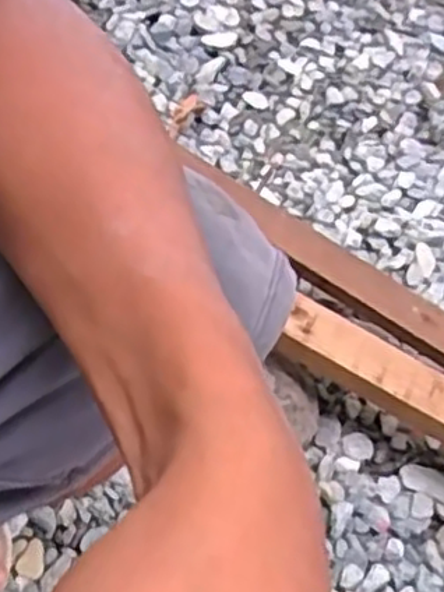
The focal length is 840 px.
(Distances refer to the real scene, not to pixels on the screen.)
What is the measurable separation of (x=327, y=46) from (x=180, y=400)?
93.2 cm

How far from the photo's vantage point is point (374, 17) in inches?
42.56

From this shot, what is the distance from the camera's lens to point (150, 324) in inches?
8.19

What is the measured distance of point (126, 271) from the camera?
0.718 feet

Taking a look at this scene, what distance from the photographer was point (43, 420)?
0.316 m

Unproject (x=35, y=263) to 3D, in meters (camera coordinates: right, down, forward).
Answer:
(-0.057, -0.010, 0.252)

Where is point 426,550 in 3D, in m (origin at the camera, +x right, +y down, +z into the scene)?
(0.177, 0.223, 0.756)

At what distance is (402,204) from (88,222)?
29.14 inches

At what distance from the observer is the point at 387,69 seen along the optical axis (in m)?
1.028

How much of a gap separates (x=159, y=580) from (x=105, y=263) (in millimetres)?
98

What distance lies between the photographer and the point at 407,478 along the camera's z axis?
2.573 feet

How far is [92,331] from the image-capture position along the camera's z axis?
0.741ft

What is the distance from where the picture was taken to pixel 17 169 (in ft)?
0.846

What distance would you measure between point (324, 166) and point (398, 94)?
147 mm

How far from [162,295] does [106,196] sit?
43 millimetres

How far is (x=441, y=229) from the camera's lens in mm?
919

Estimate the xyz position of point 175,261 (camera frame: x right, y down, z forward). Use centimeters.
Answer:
(-1.3, -0.9, 21.8)
